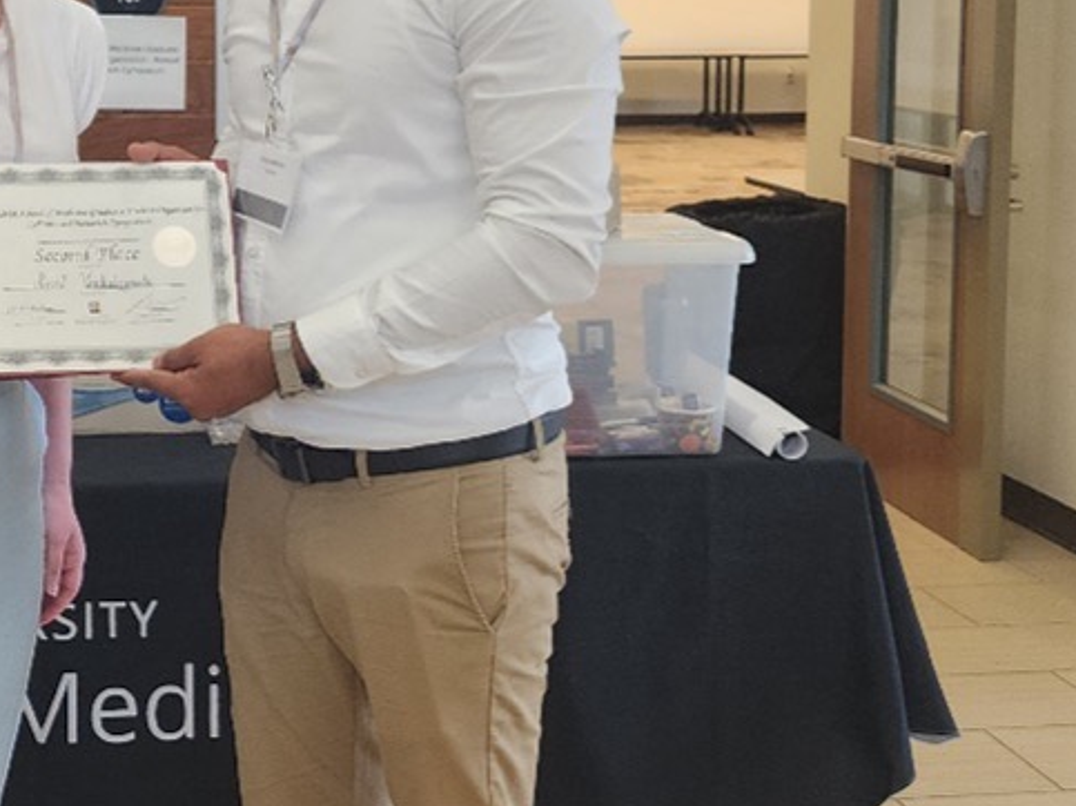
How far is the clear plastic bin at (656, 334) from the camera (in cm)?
315.4
